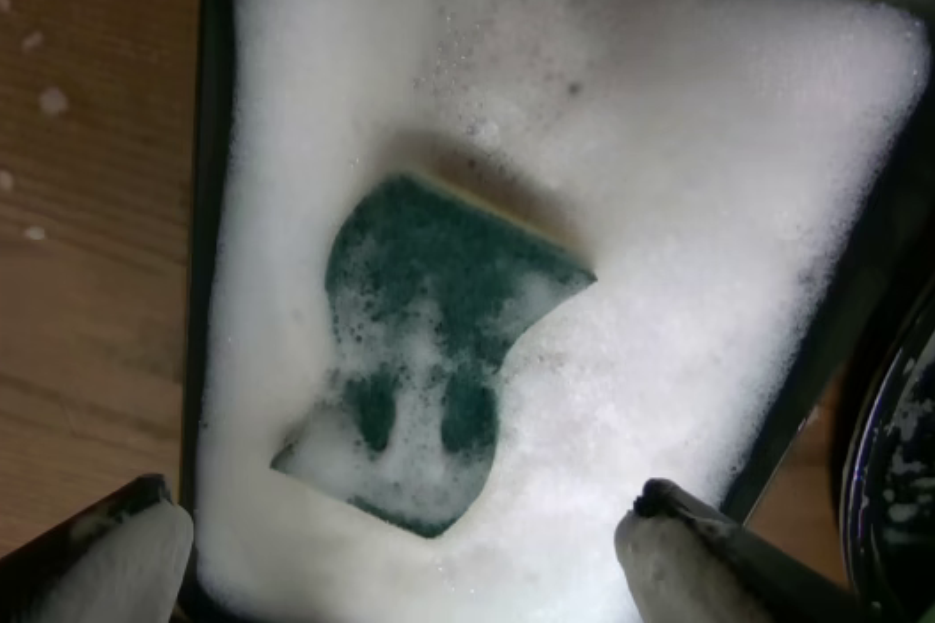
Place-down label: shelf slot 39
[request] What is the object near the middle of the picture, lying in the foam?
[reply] A green scouring sponge
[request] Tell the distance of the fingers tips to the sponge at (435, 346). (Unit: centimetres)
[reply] about 10.6 centimeters
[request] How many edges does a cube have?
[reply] A cube has 12 edges.
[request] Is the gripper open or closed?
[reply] The gripper is open.
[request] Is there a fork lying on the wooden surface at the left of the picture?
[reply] No, there is no fork on the wooden surface there.
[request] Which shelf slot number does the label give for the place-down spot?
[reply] The label gives shelf slot 39.
